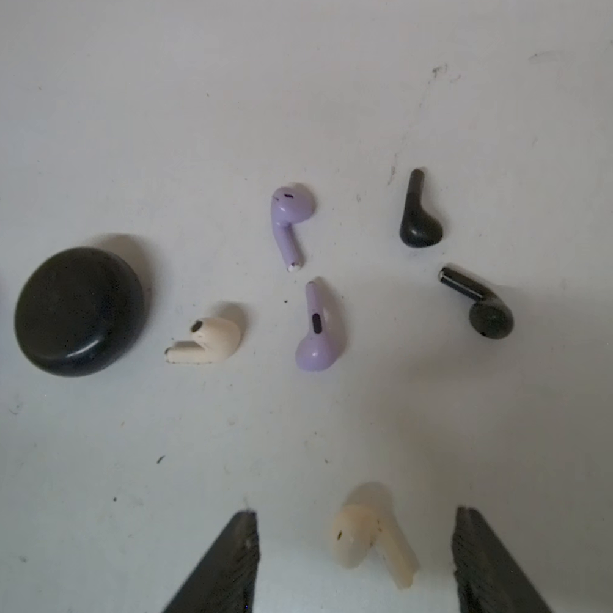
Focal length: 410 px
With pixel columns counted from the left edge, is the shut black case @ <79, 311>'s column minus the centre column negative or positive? negative
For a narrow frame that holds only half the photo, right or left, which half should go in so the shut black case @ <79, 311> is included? left
